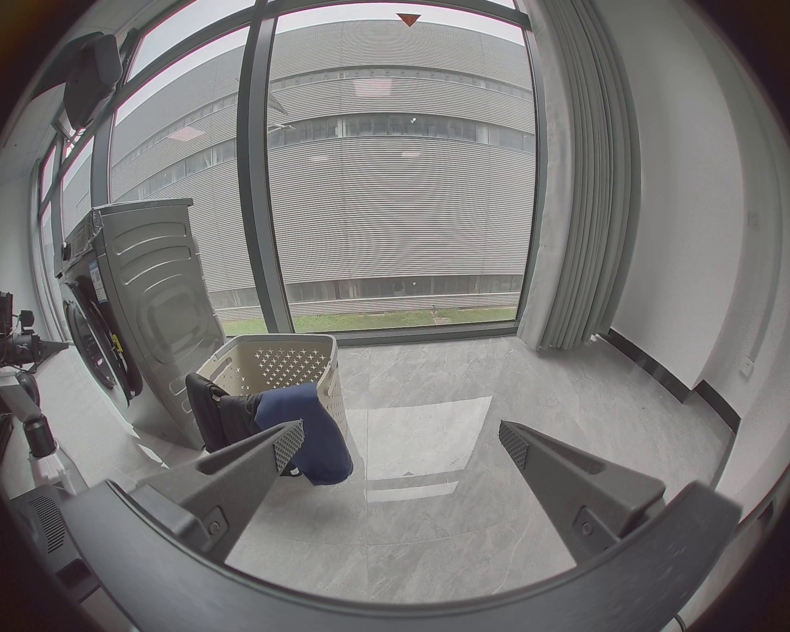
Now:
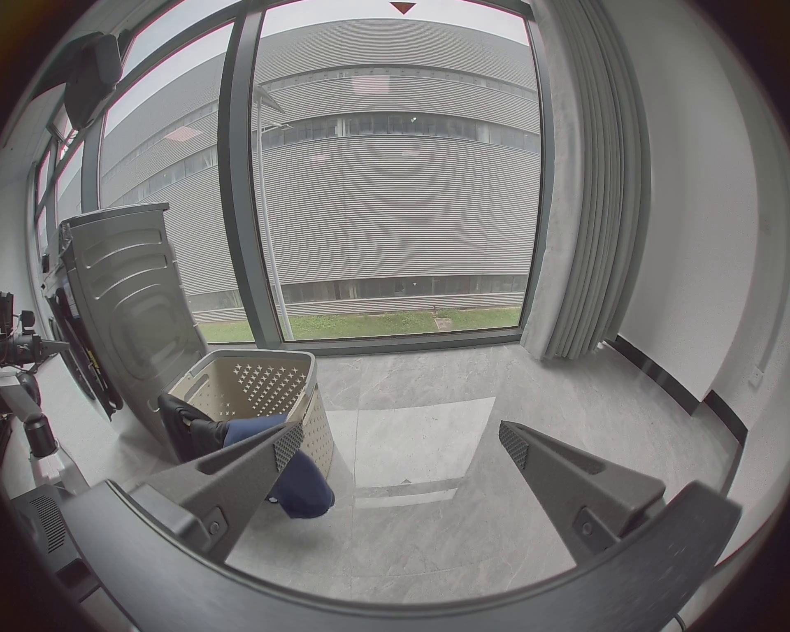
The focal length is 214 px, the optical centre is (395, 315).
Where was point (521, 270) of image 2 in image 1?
[518, 270]
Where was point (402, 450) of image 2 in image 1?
[410, 428]
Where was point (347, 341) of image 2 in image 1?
[355, 333]
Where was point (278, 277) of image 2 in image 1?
[290, 272]
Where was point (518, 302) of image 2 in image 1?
[515, 302]
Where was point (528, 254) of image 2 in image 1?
[523, 253]
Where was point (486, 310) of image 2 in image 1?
[484, 304]
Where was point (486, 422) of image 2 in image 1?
[487, 404]
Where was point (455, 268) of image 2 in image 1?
[456, 265]
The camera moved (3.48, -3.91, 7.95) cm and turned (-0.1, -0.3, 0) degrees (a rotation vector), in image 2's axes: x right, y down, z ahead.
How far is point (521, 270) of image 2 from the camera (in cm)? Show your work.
In image 1: (518, 270)
Lens distortion: too large to triangulate
Estimated depth ≈ 108.3 cm
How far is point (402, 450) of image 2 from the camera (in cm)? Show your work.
In image 1: (410, 428)
Lens distortion: too large to triangulate
Estimated depth ≈ 62.0 cm
